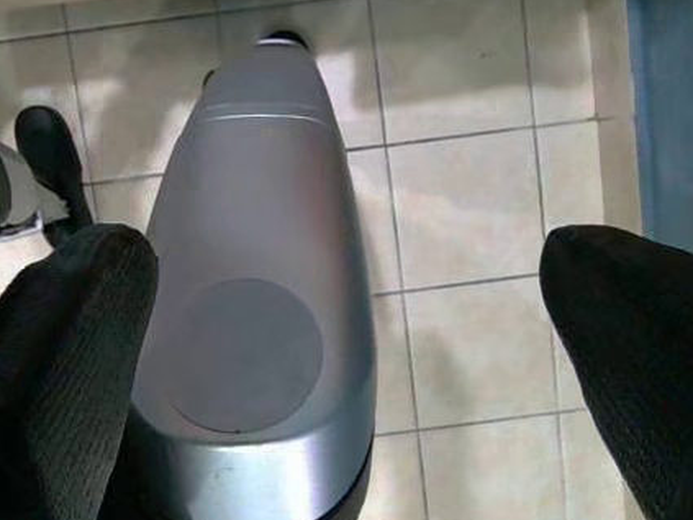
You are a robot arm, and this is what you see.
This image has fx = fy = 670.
Operator: Can you tell how far the point at (81,396) is from the camera?
Options: 72 millimetres | 45 millimetres | 18 millimetres | 28 millimetres
Robot: 72 millimetres
Operator: What's the distance from my viewpoint to the tiled floor at (477,200)?
Options: 395 millimetres | 752 millimetres
Robot: 752 millimetres
Operator: If I'm looking through this camera, how far away is the point at (49,463)?
Options: 17 millimetres | 9 millimetres | 65 millimetres | 33 millimetres
Robot: 65 millimetres
Operator: I want to know how far the point at (41,136) is from the camera.
Options: 1400 millimetres | 657 millimetres | 309 millimetres | 145 millimetres
Robot: 657 millimetres
Operator: i need the depth for the point at (661,435)
Options: 145 millimetres | 76 millimetres
Robot: 76 millimetres
Operator: How far does the point at (418,20) lie from the point of view of this shot?
Options: 328 millimetres | 698 millimetres
Robot: 698 millimetres
Operator: Along the viewing direction, how far away is the point at (539,369)?
Options: 802 millimetres | 1461 millimetres
Robot: 802 millimetres
